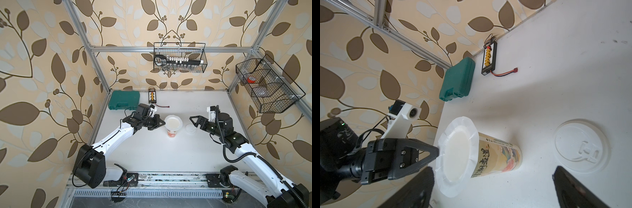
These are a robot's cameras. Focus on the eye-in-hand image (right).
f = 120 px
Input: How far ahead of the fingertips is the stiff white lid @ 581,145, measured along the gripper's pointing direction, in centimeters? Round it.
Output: about 11 cm
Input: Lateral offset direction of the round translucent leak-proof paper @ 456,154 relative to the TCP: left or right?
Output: left
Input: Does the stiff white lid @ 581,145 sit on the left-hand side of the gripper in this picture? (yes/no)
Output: no
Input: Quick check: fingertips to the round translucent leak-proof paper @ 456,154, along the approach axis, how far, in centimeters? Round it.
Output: about 9 cm
